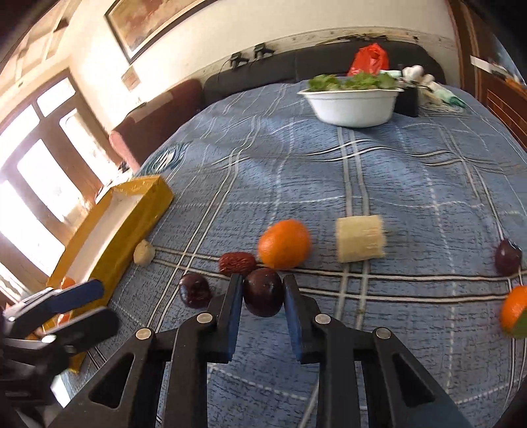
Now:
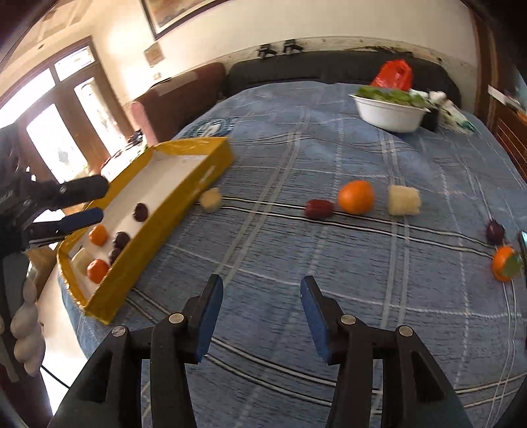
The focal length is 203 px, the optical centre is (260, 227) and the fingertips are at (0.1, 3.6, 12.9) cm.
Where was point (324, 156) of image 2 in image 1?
[263, 180]
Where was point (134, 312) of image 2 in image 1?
[91, 364]
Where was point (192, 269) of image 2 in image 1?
[126, 330]
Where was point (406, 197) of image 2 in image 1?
[361, 234]
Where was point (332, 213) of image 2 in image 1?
[254, 267]
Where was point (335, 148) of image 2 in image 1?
[277, 167]
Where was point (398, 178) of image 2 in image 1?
[357, 198]
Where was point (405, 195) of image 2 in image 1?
[358, 230]
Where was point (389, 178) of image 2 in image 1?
[344, 200]
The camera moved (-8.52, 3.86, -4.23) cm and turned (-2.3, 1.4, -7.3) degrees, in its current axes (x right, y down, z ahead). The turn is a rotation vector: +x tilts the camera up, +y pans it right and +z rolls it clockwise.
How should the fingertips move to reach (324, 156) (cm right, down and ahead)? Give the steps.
Match in image 1: (263, 180)
Lens distortion: too large to triangulate
Estimated depth ≈ 26.1 cm
Right of the camera ≈ 9.0 cm
Down from the camera ≈ -9.9 cm
From the fingertips = (right, down, depth) - fingertips = (9.0, -9.9, 26.1) - (0.1, 3.6, 12.9) = (8.9, -13.5, 13.2) cm
Between the fingers? no
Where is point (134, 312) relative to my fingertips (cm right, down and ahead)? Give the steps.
Match in image 1: (91, 364)
Lens distortion: too large to triangulate
Estimated depth ≈ 17.4 cm
Right of the camera ≈ -13.7 cm
Down from the camera ≈ 9.2 cm
From the fingertips = (right, down, depth) - fingertips = (-13.7, 9.2, 17.4) - (0.1, 3.6, 12.9) = (-13.8, 5.6, 4.5) cm
Between the fingers? no
